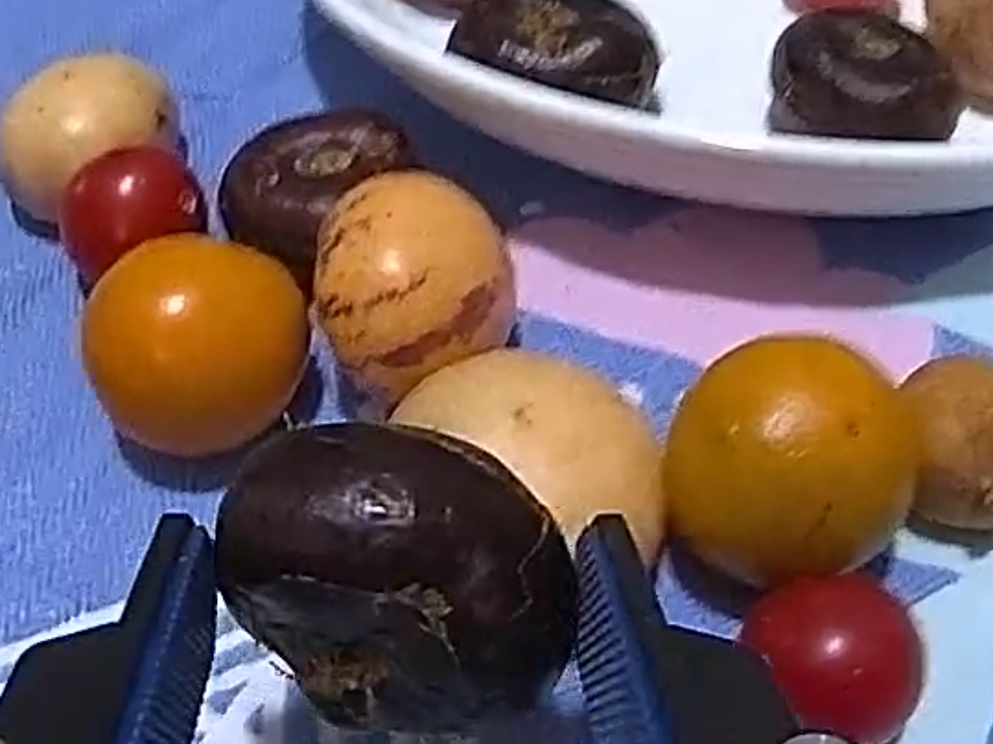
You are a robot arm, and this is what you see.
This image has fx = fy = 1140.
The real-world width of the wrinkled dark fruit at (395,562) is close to 36 millimeters.
